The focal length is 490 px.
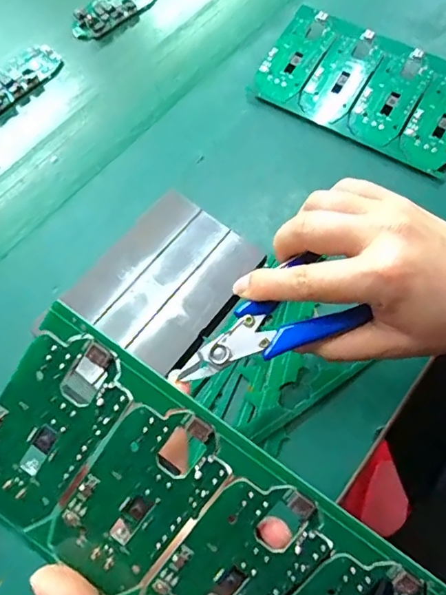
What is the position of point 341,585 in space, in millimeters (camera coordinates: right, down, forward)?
(47, 112, 200)

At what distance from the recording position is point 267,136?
1.365 feet

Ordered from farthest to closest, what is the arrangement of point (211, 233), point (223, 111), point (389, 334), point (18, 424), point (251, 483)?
point (223, 111) → point (211, 233) → point (389, 334) → point (18, 424) → point (251, 483)

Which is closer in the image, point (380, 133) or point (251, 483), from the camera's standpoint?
point (251, 483)

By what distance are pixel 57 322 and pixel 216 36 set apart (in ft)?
1.270

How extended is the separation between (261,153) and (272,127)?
27mm

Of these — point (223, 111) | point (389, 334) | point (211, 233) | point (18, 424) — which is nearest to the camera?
point (18, 424)

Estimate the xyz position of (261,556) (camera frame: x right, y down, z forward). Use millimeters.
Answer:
(16, 103, 205)

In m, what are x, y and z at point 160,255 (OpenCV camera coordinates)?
(-0.047, -0.033, 0.376)

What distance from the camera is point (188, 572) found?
218 millimetres

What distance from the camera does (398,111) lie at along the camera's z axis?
0.403 metres

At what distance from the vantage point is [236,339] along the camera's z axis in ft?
0.857

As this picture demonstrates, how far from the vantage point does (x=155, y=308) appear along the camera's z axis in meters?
0.363

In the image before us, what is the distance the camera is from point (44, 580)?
0.224 m

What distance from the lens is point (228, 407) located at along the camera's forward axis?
0.339 metres

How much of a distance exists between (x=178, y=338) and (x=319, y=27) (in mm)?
315

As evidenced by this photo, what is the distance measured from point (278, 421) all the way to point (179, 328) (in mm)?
94

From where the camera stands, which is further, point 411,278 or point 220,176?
point 220,176

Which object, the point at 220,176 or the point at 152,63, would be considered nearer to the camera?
the point at 220,176

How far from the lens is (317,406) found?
335 millimetres

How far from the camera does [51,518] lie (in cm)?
22.9

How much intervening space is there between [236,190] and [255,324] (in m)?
0.176

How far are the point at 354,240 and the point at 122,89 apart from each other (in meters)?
0.333
